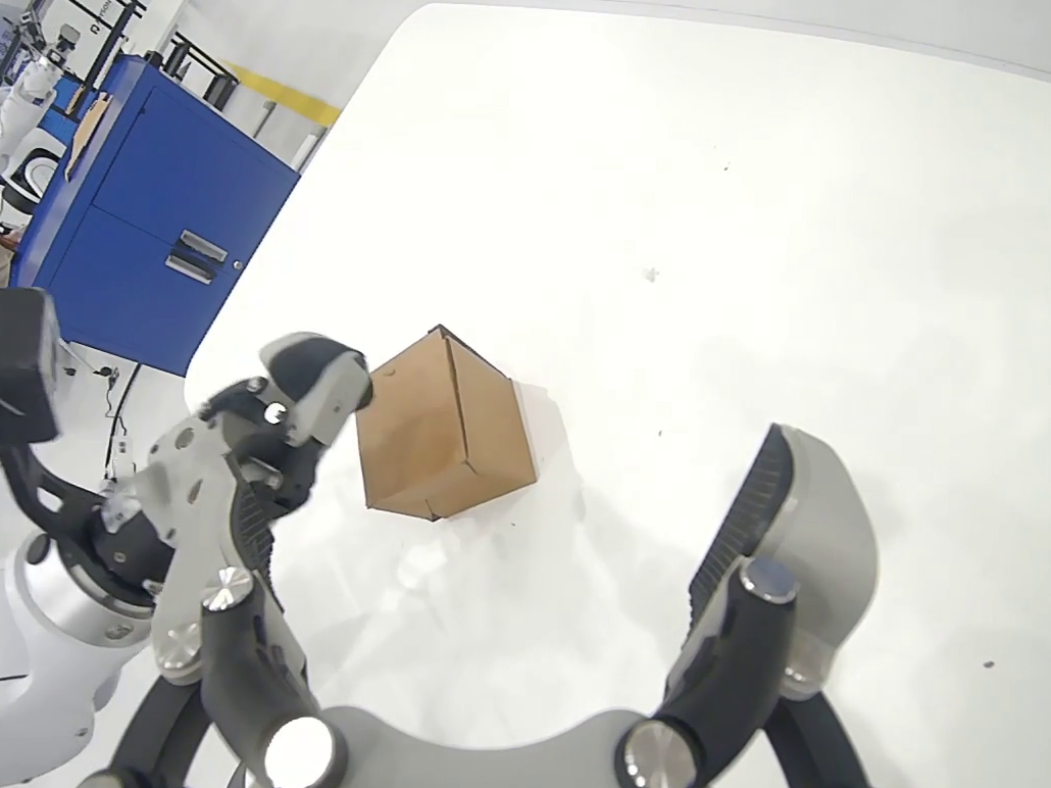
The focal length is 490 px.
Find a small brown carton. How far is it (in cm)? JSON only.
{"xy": [440, 433], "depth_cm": 28.6}
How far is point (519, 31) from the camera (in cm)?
45.0
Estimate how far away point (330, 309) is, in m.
0.504
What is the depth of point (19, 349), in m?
0.155
